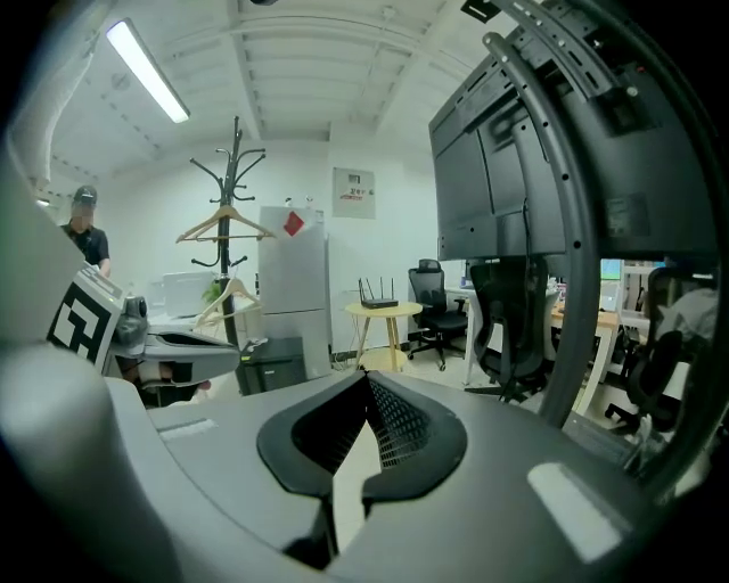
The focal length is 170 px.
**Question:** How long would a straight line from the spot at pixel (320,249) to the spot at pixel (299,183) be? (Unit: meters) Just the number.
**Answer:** 1.03

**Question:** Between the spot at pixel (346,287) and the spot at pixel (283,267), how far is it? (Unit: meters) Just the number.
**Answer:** 0.72

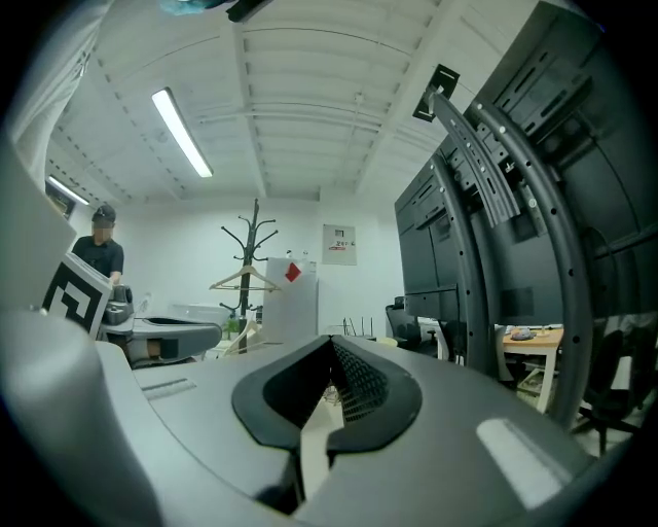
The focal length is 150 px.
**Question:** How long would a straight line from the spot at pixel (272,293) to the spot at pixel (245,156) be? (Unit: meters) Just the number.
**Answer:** 1.83

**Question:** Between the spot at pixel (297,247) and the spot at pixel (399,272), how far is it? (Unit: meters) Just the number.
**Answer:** 1.54

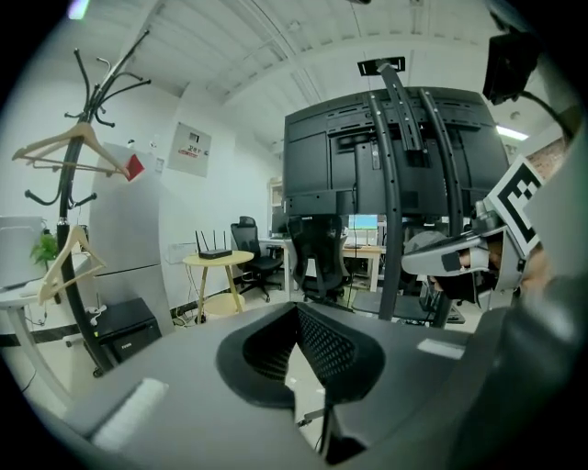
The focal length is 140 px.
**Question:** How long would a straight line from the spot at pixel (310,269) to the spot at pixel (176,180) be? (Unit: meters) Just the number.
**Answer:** 1.63

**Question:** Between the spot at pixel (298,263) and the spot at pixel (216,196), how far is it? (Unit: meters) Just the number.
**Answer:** 1.31

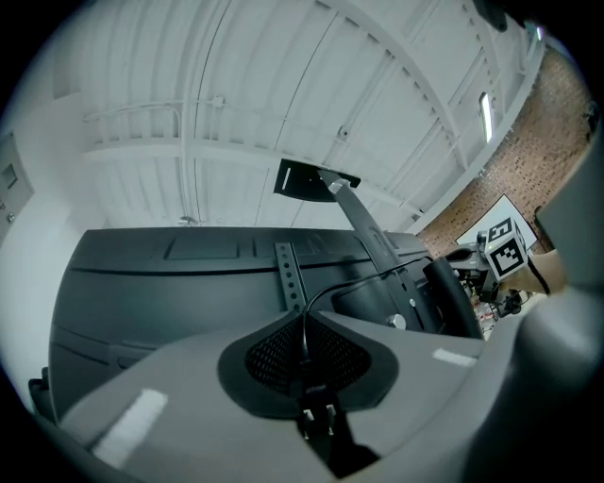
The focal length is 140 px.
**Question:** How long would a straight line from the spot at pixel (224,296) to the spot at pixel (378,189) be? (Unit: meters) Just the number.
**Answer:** 2.32

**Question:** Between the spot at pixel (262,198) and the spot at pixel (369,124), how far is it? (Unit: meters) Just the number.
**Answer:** 1.47

